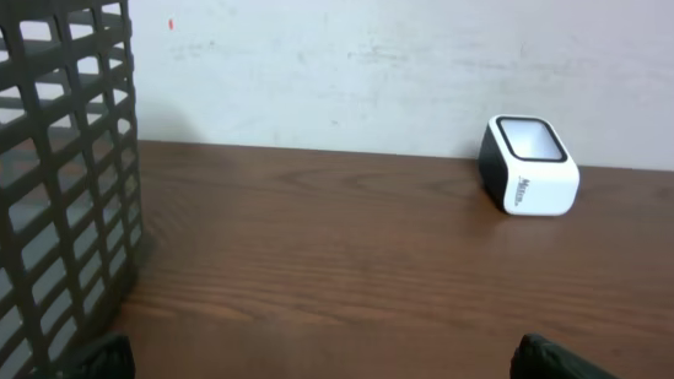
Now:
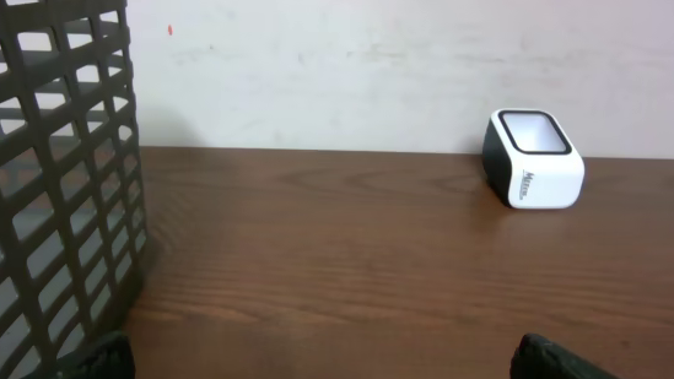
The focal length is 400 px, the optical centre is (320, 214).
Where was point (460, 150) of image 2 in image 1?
[458, 154]
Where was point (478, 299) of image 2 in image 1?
[471, 303]
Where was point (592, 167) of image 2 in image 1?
[587, 176]
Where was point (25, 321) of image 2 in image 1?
[17, 313]
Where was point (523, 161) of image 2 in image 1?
[519, 167]
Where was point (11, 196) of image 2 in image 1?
[8, 186]
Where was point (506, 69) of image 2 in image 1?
[505, 75]
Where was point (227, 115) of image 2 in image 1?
[226, 112]
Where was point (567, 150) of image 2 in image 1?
[563, 158]
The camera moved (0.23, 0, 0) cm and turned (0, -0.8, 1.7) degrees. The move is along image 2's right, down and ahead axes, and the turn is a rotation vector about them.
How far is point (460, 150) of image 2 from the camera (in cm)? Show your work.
In image 1: (458, 154)
Lens distortion: small
Without the rotation = (458, 154) rotated by (0, 0.8, -1.7) degrees = (462, 150)
Parallax in x = 462 - 460 = 2 px, too small to triangulate
Estimated depth ~ 60.1 cm
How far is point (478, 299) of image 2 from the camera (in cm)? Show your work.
In image 1: (471, 303)
Lens distortion: small
Without the rotation = (471, 303) rotated by (0, 0.8, -1.7) degrees = (480, 299)
Parallax in x = 480 - 478 = 2 px, too small to triangulate
Estimated depth ~ 34.7 cm
